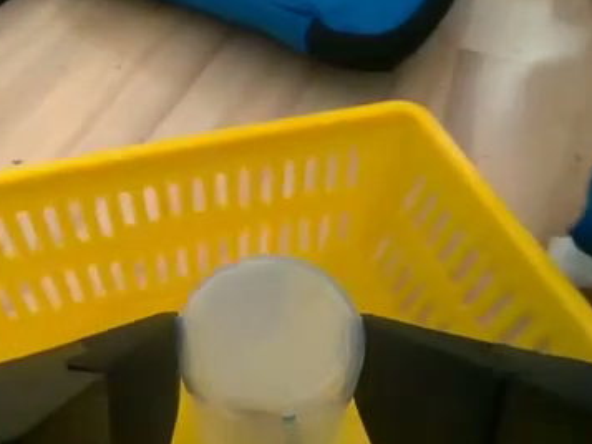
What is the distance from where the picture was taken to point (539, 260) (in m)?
0.130

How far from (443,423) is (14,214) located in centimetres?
11.7

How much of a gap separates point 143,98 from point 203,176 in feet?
0.374

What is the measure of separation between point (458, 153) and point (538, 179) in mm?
101

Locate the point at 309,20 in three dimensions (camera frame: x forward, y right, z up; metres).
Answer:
(0.241, 0.005, 0.088)

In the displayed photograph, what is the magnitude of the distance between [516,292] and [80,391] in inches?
4.40

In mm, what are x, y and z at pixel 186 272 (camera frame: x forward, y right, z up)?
(171, -36, -16)

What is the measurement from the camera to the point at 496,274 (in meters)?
0.139

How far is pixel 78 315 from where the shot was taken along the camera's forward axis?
164 millimetres

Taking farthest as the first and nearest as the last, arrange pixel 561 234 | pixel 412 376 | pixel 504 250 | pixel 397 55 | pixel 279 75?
pixel 279 75 > pixel 397 55 > pixel 561 234 > pixel 504 250 > pixel 412 376

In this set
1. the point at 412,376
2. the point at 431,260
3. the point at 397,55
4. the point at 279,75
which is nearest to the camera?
the point at 412,376

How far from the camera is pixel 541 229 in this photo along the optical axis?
21.7 cm

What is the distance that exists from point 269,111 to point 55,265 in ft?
0.429

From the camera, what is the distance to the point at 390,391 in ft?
0.296

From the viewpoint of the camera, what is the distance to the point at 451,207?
5.95 inches

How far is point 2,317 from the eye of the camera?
0.150 meters

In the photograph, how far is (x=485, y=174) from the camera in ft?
0.774

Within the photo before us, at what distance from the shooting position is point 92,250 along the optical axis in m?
0.153

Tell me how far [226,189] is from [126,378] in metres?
0.096

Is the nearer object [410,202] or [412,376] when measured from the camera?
[412,376]

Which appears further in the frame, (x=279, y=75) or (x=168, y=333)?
(x=279, y=75)

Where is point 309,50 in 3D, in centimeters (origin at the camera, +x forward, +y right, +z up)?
(25.0, 0.5, 7.7)
